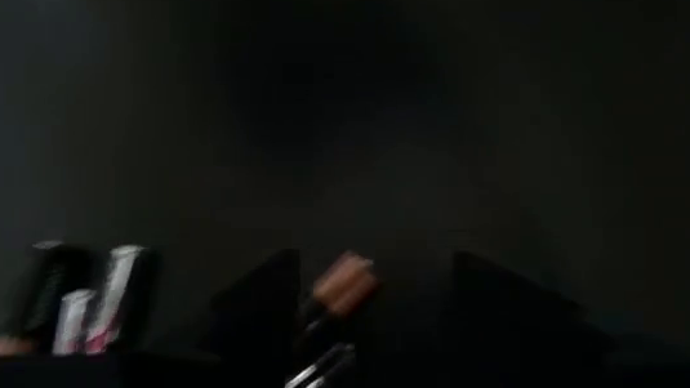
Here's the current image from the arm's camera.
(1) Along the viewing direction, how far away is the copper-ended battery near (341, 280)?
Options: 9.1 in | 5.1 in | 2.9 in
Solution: 5.1 in
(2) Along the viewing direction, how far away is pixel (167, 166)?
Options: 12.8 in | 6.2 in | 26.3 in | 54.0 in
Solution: 6.2 in
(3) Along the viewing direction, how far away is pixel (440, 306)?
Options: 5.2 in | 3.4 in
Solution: 5.2 in
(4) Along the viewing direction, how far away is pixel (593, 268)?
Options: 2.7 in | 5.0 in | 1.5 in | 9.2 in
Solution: 5.0 in
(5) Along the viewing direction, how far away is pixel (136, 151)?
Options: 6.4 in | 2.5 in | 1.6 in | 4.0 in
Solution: 6.4 in
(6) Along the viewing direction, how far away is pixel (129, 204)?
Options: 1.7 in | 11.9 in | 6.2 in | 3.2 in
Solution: 6.2 in
